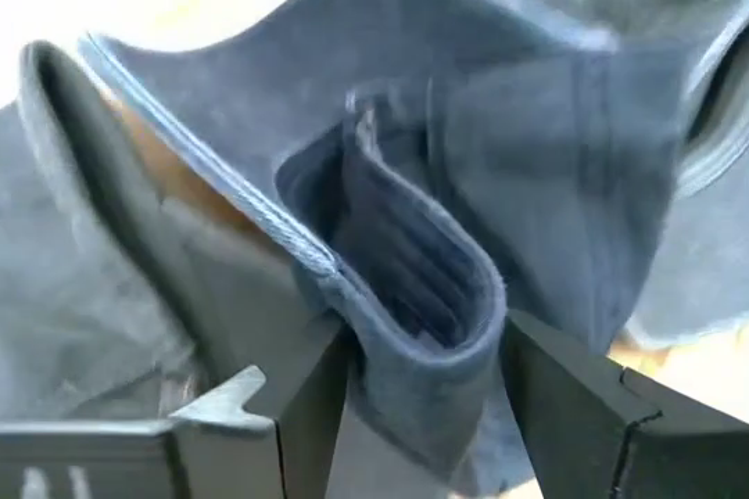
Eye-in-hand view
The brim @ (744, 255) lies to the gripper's right.
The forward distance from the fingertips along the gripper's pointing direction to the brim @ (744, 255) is 12.1 cm.
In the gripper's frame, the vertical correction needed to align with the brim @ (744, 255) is 2.5 cm down.
